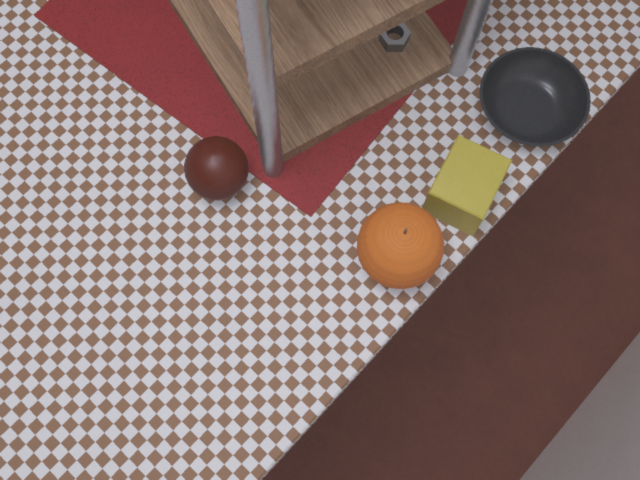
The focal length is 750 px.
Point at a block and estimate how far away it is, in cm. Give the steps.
Location: (466, 185)
Opposite edges: (447, 223), (485, 147)
Apparent size = sqrt((485 - 447)**2 + (223 - 147)**2) = 85 px
Actual size ~ 7.5 cm
Depth = focal length * actual size / apparent size = 750 * 7.5 / 85 = 66.2 cm
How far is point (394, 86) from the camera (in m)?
0.705
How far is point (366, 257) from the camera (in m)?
0.623
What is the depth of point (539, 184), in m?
1.506
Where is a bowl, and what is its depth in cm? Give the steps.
Location: (535, 96)
Opposite edges: (480, 97), (589, 97)
Apparent size = 589 - 480 = 109 px
Actual size ~ 10.0 cm
Depth = focal length * actual size / apparent size = 750 * 10.0 / 109 = 68.8 cm
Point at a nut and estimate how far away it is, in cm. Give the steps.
Location: (395, 44)
Opposite edges: (383, 47), (410, 32)
Apparent size = sqrt((410 - 383)**2 + (47 - 32)**2) = 31 px
Actual size ~ 2.9 cm
Depth = focal length * actual size / apparent size = 750 * 2.9 / 31 = 70.2 cm
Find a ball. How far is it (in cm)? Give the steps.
Location: (216, 168)
Opposite edges: (202, 139), (230, 196)
Apparent size = sqrt((230 - 202)**2 + (196 - 139)**2) = 64 px
Actual size ~ 5.5 cm
Depth = focal length * actual size / apparent size = 750 * 5.5 / 64 = 64.5 cm
